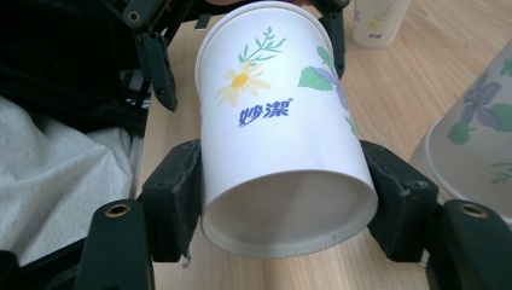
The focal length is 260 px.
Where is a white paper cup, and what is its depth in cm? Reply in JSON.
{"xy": [290, 196], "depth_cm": 7.6}
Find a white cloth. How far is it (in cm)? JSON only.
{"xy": [68, 170], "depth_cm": 24.3}
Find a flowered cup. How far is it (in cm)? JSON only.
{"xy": [463, 154], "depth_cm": 11.8}
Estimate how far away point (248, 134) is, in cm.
7.4
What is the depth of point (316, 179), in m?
0.071
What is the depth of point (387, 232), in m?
0.076
